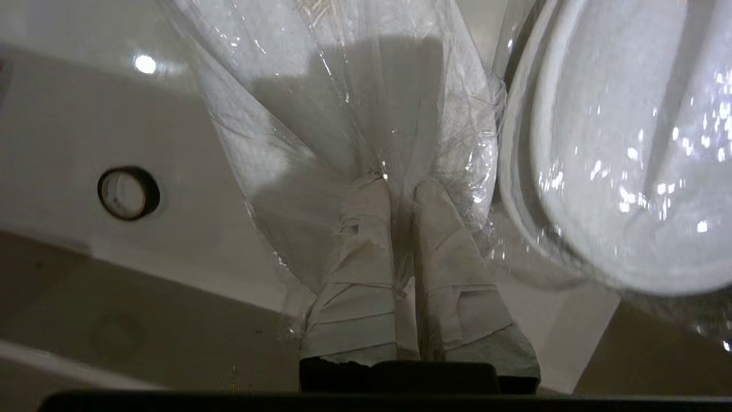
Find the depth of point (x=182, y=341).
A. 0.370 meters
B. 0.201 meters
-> A
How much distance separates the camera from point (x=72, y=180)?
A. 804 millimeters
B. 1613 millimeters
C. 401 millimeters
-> C
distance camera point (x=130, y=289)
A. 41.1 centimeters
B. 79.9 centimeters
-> A
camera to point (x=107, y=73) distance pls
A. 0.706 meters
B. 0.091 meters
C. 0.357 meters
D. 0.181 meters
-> C
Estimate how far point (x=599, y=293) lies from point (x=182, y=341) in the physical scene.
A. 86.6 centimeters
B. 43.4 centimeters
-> B
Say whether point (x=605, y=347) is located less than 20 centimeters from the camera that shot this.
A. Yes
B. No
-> B
